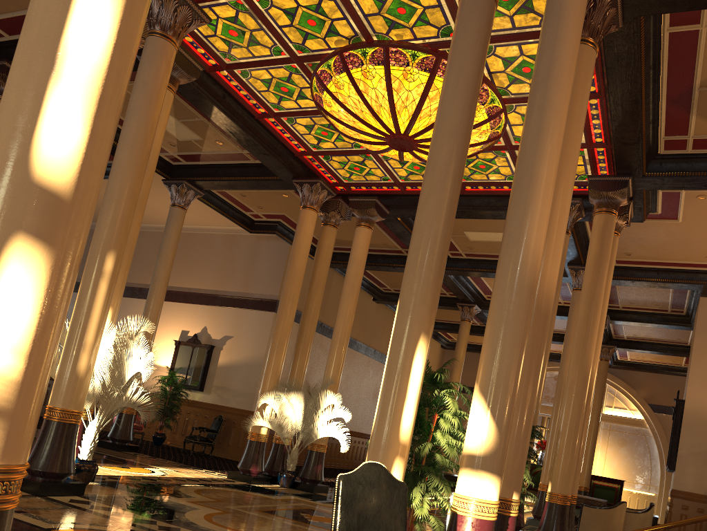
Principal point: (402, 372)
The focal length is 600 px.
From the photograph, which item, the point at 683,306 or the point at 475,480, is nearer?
the point at 475,480

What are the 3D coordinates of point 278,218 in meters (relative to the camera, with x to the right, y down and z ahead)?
(-3.16, -3.90, 15.26)

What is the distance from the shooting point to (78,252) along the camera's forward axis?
2085mm

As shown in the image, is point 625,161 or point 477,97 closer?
point 477,97

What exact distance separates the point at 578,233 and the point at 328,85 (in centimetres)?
616

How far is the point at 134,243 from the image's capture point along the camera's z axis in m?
8.01

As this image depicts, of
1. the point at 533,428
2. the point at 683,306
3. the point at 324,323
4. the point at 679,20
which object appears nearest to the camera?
the point at 679,20

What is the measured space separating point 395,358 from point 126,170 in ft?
13.7

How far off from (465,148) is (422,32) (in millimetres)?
3023

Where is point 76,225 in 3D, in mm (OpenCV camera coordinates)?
(-1111, -501, 2043)

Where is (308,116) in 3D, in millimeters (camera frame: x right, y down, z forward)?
(-1571, -4211, 9885)

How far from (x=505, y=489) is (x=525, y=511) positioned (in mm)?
11892

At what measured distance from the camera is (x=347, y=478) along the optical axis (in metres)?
3.31

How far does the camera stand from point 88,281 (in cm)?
667

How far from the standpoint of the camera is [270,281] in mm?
16231

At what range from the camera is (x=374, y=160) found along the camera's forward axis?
11.0 meters

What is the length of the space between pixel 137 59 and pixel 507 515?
8.20m

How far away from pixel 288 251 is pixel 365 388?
676cm

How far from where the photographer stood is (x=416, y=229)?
206 inches

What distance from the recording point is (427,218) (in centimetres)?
518

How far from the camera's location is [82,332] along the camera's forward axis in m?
6.62

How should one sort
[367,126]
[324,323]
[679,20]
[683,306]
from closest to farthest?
1. [679,20]
2. [367,126]
3. [683,306]
4. [324,323]

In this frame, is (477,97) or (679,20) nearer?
(477,97)
